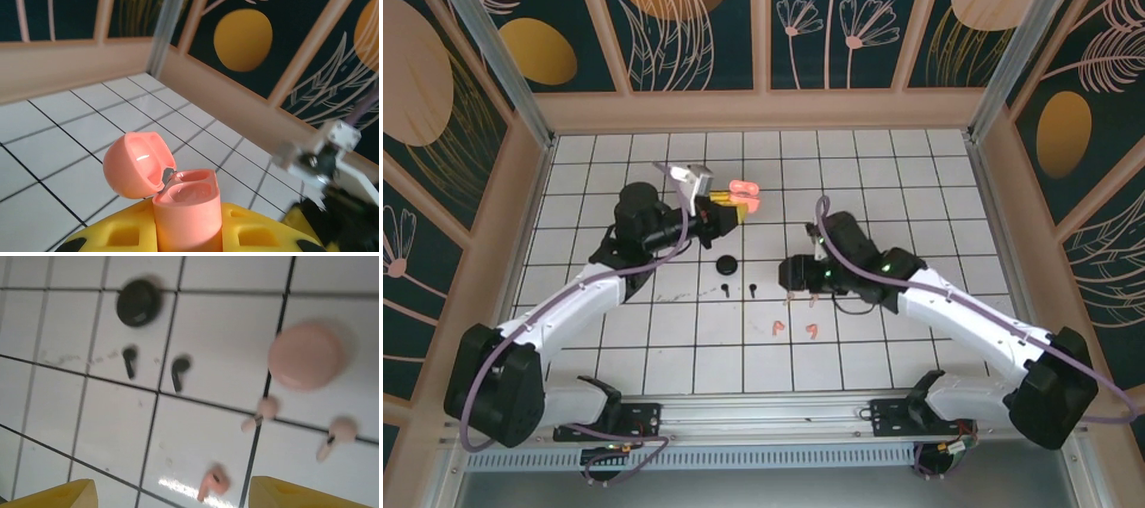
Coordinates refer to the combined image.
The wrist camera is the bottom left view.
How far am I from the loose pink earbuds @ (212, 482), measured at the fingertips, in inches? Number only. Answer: 5.9
